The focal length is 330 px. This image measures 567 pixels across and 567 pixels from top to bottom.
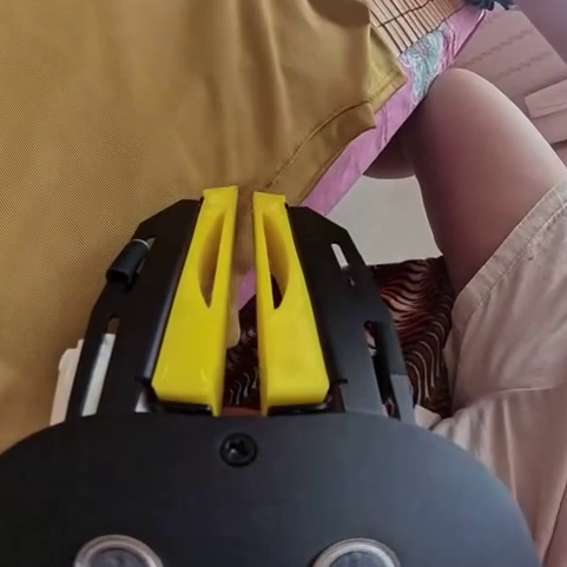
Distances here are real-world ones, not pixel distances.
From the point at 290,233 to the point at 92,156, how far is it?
107 millimetres

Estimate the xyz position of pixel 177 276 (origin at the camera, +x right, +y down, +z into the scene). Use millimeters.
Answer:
(-28, -1, 85)

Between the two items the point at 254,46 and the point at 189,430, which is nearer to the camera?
the point at 189,430

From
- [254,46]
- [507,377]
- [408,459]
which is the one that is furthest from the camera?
[507,377]

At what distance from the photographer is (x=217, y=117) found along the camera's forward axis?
170 millimetres

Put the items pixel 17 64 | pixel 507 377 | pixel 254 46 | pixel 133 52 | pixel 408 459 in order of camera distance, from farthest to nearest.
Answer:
pixel 507 377 > pixel 254 46 > pixel 133 52 > pixel 17 64 > pixel 408 459

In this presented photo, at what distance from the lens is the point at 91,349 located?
0.070m

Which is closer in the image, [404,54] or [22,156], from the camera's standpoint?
[22,156]

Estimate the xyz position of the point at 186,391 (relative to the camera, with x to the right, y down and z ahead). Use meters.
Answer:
(-0.019, 0.023, 0.067)

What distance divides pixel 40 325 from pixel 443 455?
0.490 ft

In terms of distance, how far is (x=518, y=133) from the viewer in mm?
305

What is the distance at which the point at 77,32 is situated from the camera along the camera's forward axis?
120 mm

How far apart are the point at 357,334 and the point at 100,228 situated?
0.121 metres

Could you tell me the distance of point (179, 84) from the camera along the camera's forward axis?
156 mm

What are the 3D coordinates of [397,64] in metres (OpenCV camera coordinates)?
(0.120, -0.207, 0.270)

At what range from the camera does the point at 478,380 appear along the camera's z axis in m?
0.268

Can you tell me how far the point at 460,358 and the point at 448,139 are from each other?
246 millimetres

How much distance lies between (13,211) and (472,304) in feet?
1.126

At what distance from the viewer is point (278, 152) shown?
7.64 inches

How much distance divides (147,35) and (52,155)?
0.301 ft

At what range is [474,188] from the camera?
32.3 cm

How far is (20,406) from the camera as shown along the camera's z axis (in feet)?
0.388

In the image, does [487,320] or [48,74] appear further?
[487,320]
